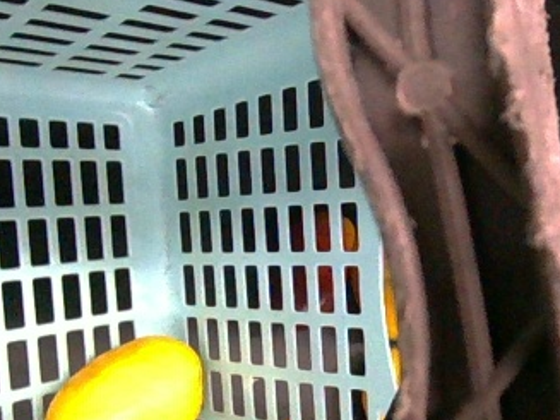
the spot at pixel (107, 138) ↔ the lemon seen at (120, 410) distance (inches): 5.2
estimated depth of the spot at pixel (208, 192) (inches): 13.6
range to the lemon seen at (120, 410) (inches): 12.4
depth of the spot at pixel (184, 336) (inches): 14.3
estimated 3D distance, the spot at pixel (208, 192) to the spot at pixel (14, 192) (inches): 3.4
